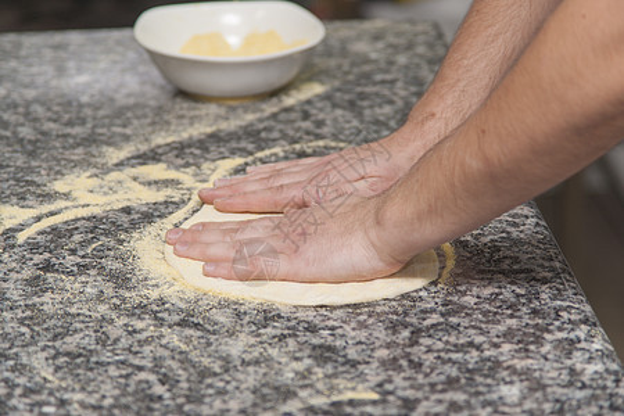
- Which lies at the greater depth: the flattened dough at [301, 291] or pixel [108, 156]? Answer in JSON.
- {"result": "pixel [108, 156]"}
- Which lies at the greater depth: pixel [572, 17] or pixel [315, 143]? Answer in JSON.
- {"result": "pixel [315, 143]"}
- How far away does pixel [315, 121] sit from the point where this was shot? Give it in m. Answer in JSON.
- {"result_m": 1.34}
- Distance between the flattened dough at [301, 291] and pixel [315, 143] please
Give it in m. Answer in JSON.
- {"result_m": 0.30}
